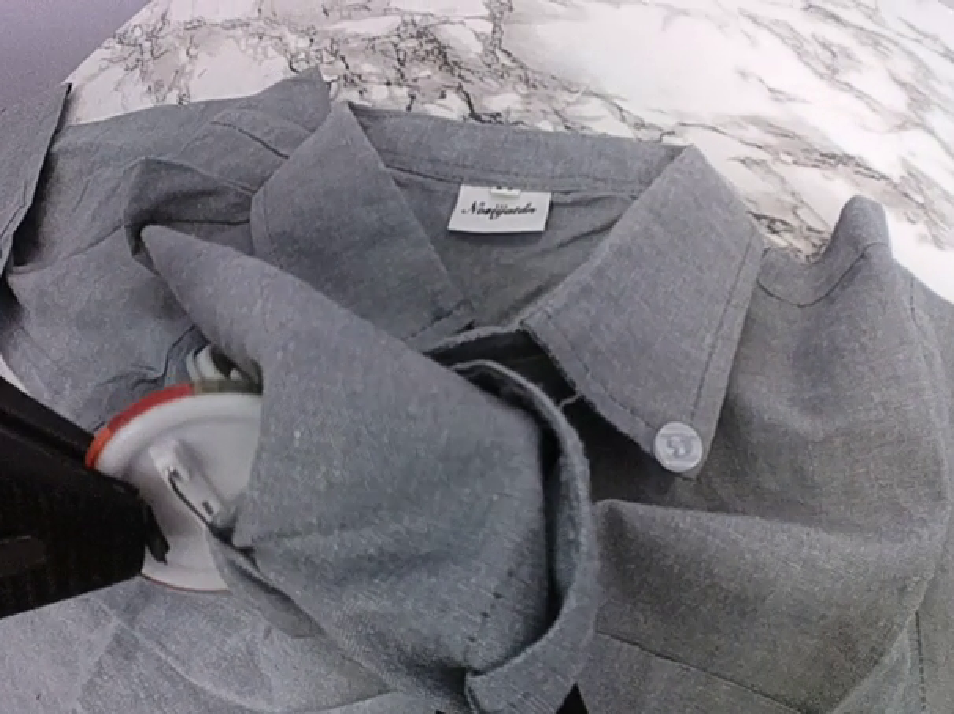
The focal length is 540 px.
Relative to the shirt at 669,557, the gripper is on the left.
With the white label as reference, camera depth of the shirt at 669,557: closer.
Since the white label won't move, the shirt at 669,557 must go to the left in the image to meet it.
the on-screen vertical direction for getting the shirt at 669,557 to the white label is up
